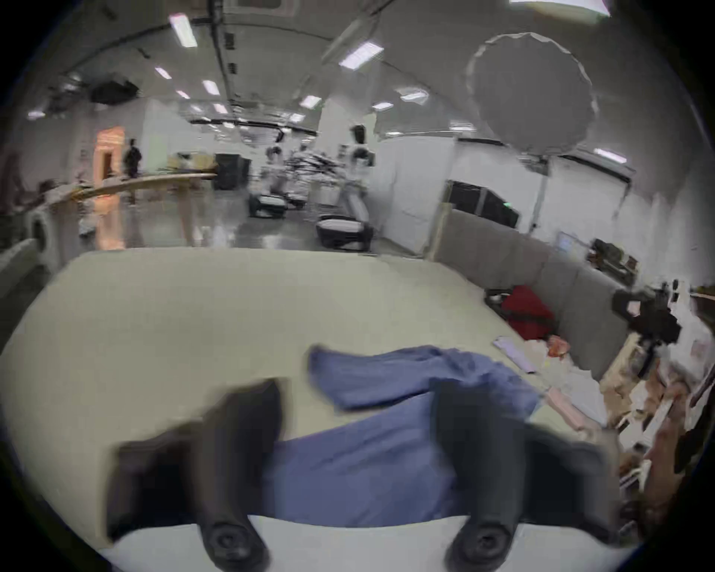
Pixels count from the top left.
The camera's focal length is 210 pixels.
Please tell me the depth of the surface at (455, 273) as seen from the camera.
~109.2 centimetres.
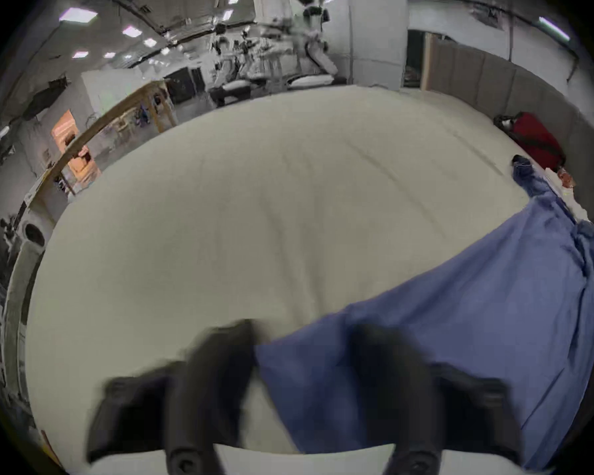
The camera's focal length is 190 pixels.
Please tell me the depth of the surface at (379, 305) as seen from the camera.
~10.3 centimetres.
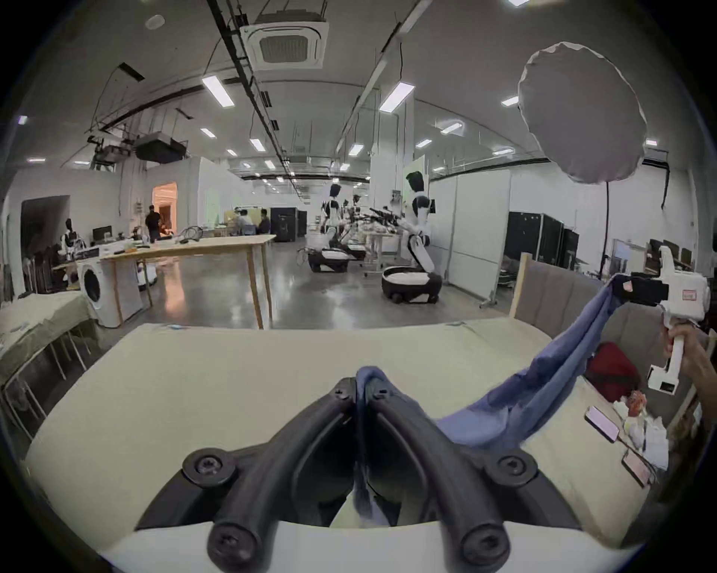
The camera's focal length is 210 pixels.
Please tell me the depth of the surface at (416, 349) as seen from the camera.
~73.4 centimetres.
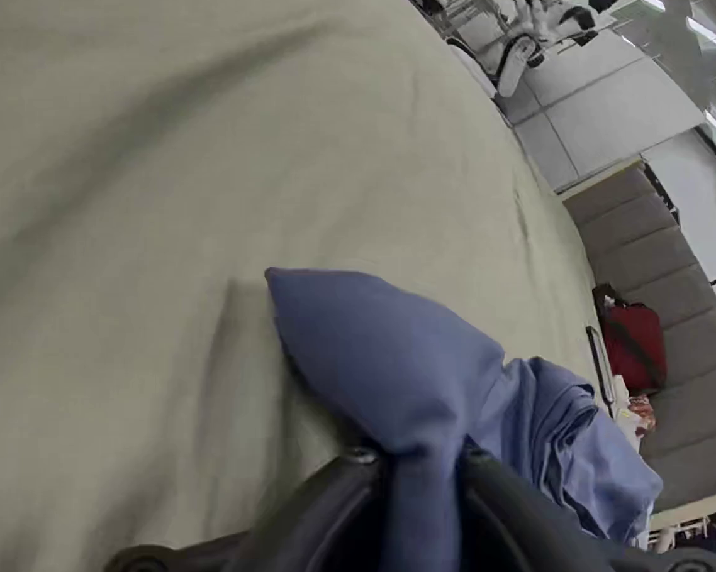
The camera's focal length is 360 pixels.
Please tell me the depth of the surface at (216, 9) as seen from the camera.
~16.0 centimetres.
